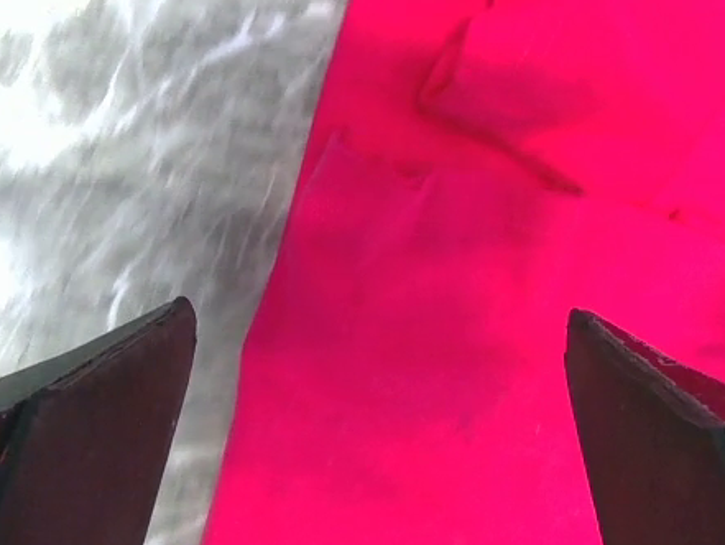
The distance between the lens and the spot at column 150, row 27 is 0.177 m.
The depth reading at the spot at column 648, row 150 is 0.232 m.
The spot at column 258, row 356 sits 0.216 m from the camera.
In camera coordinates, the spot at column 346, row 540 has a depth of 0.252 m.
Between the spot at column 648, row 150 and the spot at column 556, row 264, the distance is 0.054 m.
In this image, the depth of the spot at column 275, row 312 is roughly 0.213 m.
